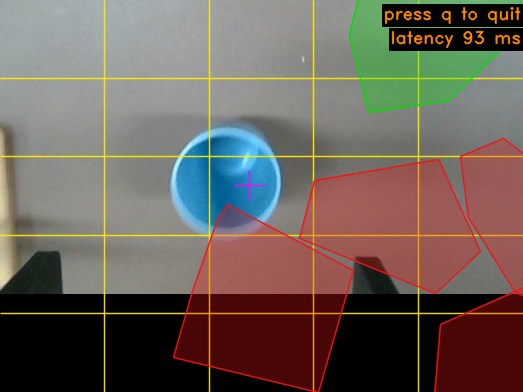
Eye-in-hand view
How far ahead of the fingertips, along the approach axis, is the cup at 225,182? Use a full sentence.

The axial distance from the jaws to the cup at 225,182 is 10.9 inches.

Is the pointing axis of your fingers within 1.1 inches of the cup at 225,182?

Nope.

